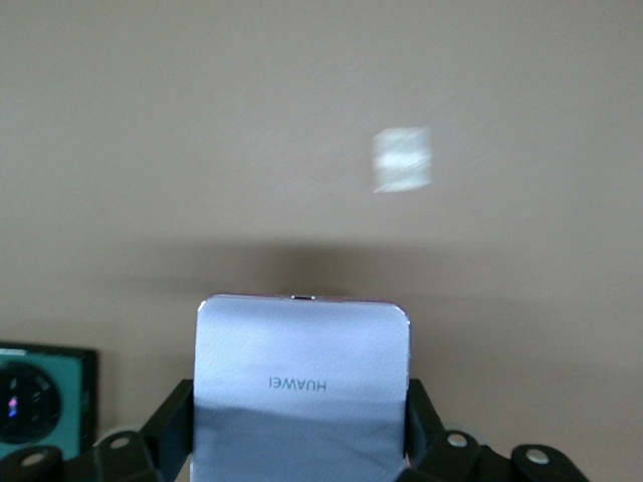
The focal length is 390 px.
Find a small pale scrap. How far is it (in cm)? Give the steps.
Location: (400, 150)
Endpoints: (401, 129), (402, 191)
Size in pixels = sqrt((402 - 401)^2 + (191 - 129)^2) = 62 px
Real size: about 3.2 cm
Distance from the camera = focal length * real size / size in pixels = 390 * 3.2 / 62 = 20.1 cm
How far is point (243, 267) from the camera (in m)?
0.213
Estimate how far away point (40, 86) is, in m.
0.204
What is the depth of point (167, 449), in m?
0.121
